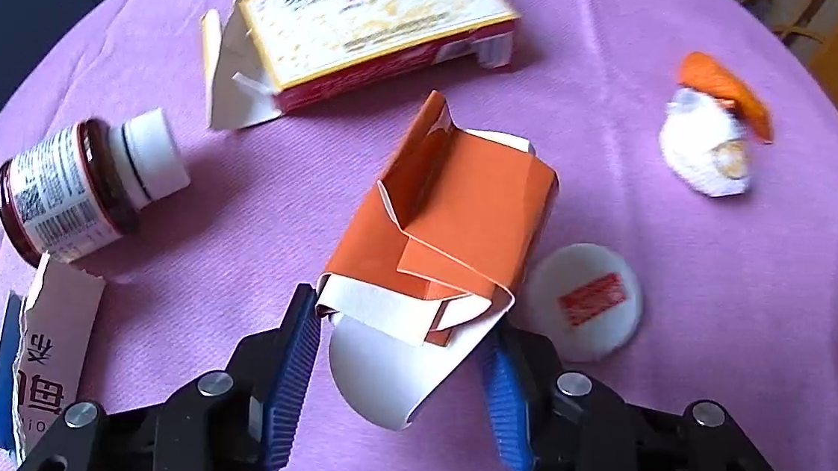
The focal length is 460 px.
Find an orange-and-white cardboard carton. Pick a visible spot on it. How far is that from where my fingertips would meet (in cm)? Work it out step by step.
Where the fingertips would meet: at (395, 310), depth ≈ 13.1 cm
Orange-and-white cardboard carton: at (423, 274), depth ≈ 9.5 cm
Forward = object depth − fingertip depth = 9.5 − 13.1 = -3.6 cm
Right of the fingertips ≈ 0.6 cm
Down from the fingertips ≈ -1.7 cm
Total distance = √(forward² + right² + down²) = √((-3.6)² + 0.6² + (-1.7)²) = 4.0 cm
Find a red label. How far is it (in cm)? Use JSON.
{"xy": [602, 294], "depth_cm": 13.7}
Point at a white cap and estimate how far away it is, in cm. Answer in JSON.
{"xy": [149, 166], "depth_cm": 13.6}
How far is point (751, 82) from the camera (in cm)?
20.0
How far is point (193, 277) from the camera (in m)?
0.146
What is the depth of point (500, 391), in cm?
8.7
